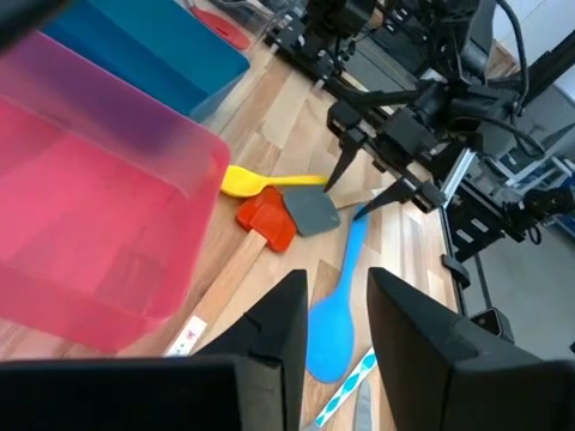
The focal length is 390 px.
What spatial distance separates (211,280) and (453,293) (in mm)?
384

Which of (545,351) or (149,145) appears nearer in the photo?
(149,145)

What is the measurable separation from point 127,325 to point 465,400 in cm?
20.1

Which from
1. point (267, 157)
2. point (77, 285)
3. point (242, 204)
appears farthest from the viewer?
point (267, 157)

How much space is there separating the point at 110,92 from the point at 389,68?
4.010m

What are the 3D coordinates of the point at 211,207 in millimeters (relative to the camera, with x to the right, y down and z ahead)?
(-56, -6, 290)

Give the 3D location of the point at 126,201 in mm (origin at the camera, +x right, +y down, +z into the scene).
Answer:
(-135, -11, 333)

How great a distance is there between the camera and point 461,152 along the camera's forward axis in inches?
30.73

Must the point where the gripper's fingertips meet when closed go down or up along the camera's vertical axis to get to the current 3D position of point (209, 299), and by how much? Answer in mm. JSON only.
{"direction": "down", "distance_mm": 48}

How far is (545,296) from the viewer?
3.216 m

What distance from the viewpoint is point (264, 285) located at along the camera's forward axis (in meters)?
0.362

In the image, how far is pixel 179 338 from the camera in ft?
0.915

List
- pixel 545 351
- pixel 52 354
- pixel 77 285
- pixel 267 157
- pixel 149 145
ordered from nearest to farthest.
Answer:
pixel 52 354, pixel 77 285, pixel 149 145, pixel 267 157, pixel 545 351

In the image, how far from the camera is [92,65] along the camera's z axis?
310 mm

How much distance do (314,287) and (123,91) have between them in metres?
0.249

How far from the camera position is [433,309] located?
77mm

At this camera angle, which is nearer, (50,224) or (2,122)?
(50,224)

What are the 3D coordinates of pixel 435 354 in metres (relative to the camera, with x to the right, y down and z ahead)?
(0.025, 0.023, 0.063)

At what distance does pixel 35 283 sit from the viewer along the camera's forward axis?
197 mm

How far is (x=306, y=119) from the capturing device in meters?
0.633

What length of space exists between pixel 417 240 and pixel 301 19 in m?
0.504

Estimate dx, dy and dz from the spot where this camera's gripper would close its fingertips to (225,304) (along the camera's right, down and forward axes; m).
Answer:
(-0.066, 0.054, 0.216)

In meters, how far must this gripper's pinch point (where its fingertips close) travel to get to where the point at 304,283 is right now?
0.019

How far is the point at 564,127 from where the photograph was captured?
293.1 cm

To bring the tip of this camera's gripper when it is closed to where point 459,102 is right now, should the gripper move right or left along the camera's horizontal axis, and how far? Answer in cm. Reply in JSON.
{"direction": "right", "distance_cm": 19.4}

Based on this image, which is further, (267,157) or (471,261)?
(471,261)

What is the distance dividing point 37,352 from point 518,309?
3209 mm
